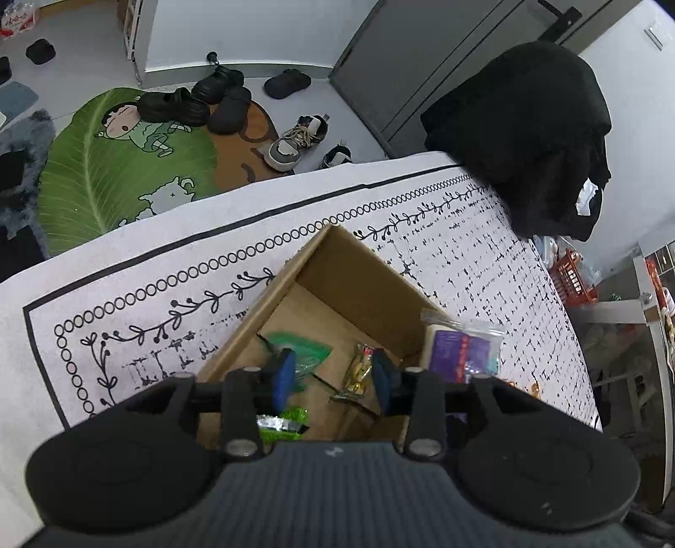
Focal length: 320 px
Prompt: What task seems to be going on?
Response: Moving packaged snacks into or out of a box

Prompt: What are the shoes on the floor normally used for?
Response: Wearing on the feet

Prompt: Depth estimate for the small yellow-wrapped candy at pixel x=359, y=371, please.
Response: 28.5 cm

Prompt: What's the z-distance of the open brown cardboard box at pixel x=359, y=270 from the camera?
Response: 26.5 cm

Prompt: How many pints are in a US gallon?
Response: Eight pints

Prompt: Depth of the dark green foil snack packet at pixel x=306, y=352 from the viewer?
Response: 26.2 cm

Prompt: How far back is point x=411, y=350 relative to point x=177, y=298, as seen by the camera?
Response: 5.2 cm

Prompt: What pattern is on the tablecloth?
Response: Black script, leafy vines and chain-like borders on white

